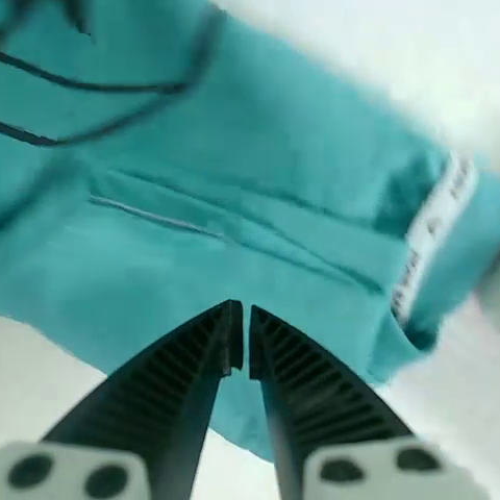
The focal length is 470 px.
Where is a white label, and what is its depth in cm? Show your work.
Location: (434, 224)
Endpoints: (392, 310), (467, 158)
Apparent size = sqrt((467 - 392)^2 + (310 - 158)^2) = 169 px
True size: about 5.6 cm
Depth = focal length * true size / apparent size = 470 * 5.6 / 169 = 15.6 cm
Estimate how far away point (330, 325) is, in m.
0.15
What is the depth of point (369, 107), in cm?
15.2
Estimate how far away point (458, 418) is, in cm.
18.9
